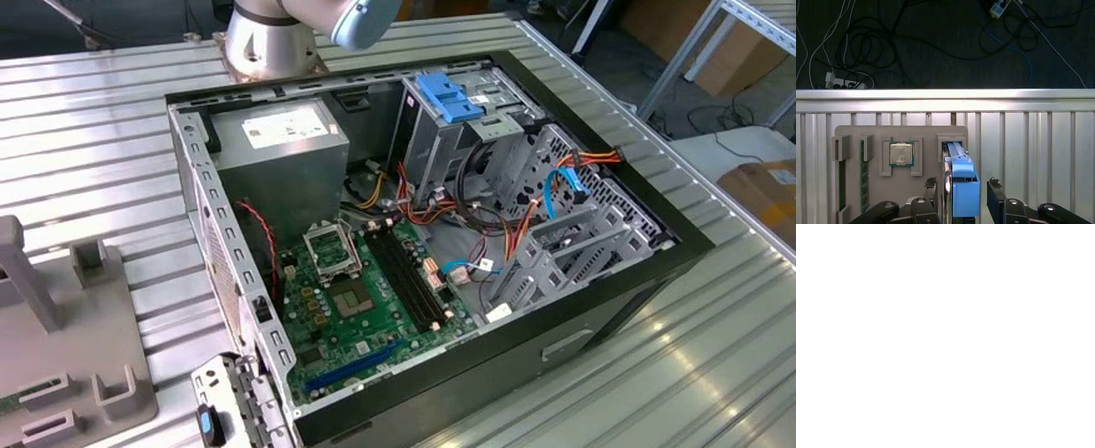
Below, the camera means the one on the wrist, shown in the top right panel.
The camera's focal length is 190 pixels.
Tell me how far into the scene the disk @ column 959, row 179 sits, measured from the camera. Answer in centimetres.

approx. 14.1cm

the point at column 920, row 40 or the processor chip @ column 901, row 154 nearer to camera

the processor chip @ column 901, row 154

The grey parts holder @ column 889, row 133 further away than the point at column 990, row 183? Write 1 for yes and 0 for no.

1

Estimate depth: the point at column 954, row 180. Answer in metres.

approx. 0.140m

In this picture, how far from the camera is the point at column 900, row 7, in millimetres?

approx. 1090mm

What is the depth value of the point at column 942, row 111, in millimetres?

approx. 296mm

